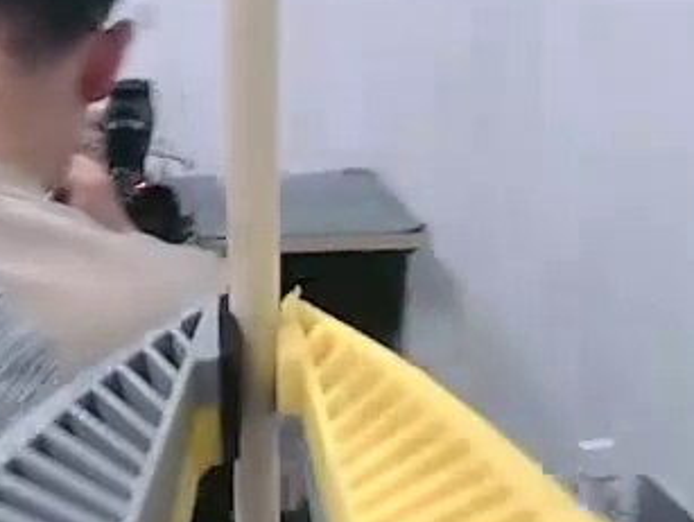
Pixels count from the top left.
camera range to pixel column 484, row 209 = 2.02 metres
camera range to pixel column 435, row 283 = 2.14 metres
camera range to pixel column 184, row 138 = 2.19 metres
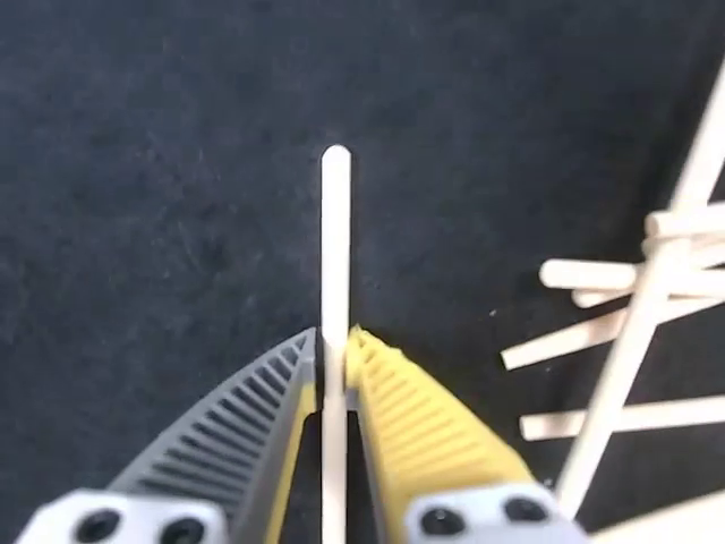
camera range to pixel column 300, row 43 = 0.12 metres
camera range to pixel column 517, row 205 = 0.13 metres
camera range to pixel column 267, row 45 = 0.12 metres
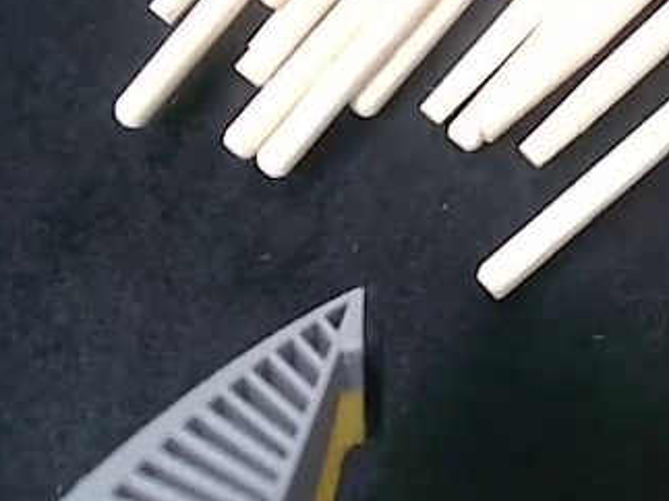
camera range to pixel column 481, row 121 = 0.14 metres
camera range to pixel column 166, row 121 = 0.16 metres
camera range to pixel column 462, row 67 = 0.15 metres
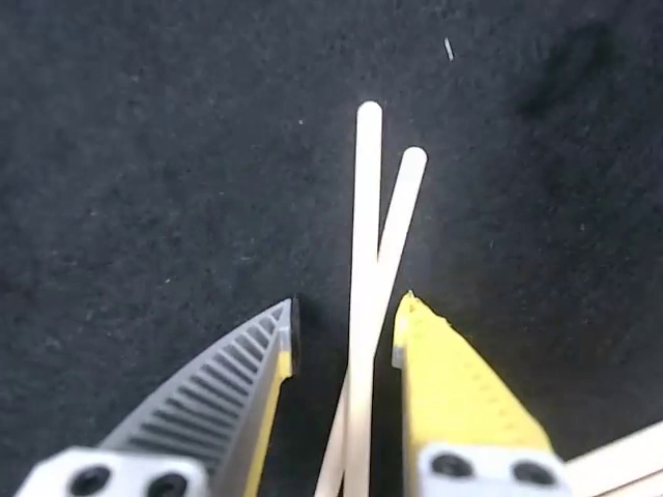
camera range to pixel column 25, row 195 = 0.12 metres
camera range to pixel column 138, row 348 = 0.13 metres
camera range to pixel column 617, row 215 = 0.13 metres
